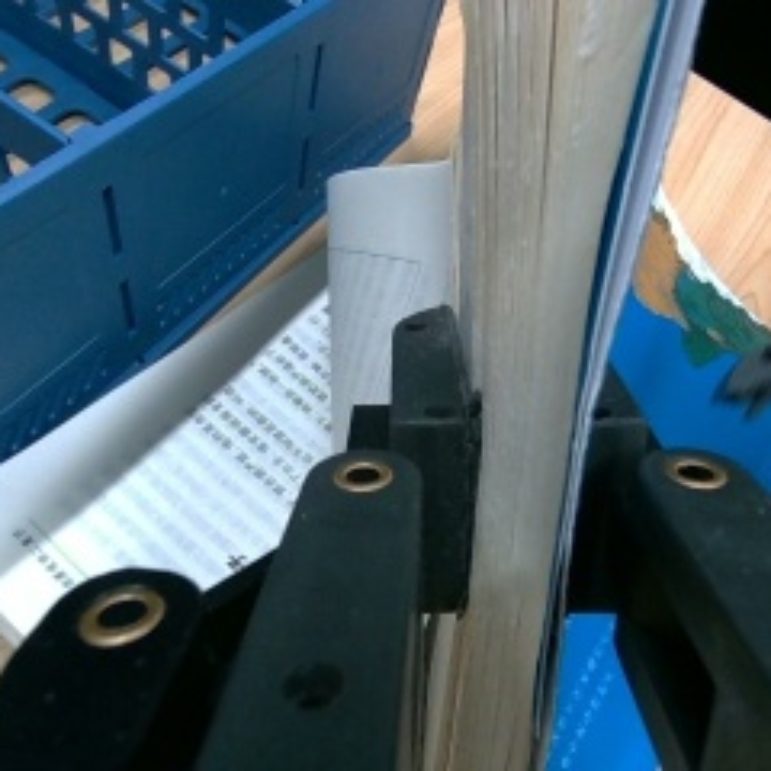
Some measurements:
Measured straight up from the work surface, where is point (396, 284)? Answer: about 8.8 cm
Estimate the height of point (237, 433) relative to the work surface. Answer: about 1.8 cm
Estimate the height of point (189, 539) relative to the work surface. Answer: about 1.9 cm
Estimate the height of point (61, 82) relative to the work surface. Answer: about 0.0 cm
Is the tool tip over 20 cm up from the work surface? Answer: no
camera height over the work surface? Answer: about 21.6 cm
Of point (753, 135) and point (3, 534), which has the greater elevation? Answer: point (3, 534)
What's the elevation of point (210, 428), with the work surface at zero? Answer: about 1.8 cm
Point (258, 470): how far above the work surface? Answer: about 1.9 cm
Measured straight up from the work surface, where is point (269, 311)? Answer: about 1.7 cm
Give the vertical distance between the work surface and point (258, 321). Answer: about 1.7 cm
